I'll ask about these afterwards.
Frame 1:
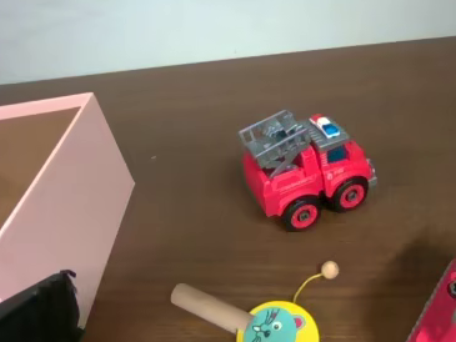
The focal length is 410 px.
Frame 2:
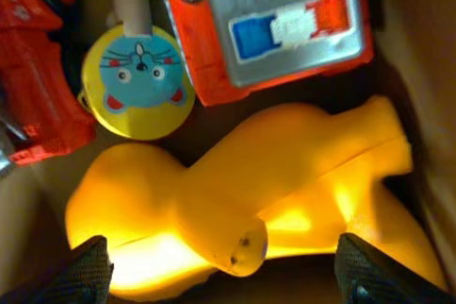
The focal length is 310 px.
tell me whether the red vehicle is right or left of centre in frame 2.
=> left
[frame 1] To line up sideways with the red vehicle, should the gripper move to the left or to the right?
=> right
